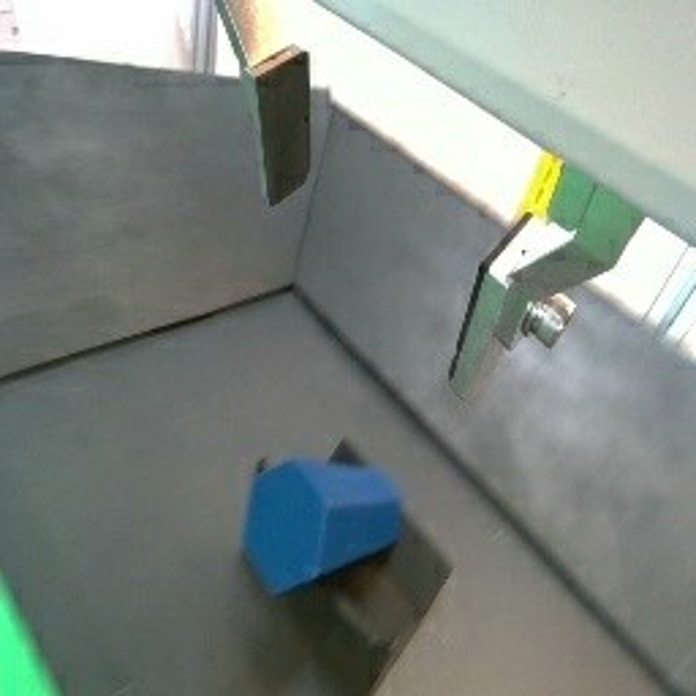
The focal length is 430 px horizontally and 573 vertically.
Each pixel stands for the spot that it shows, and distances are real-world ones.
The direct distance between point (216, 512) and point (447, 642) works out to 7.7in.
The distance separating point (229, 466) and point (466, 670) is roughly 8.8in.
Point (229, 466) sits 14.5in from the camera.
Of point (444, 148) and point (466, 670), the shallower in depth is point (466, 670).
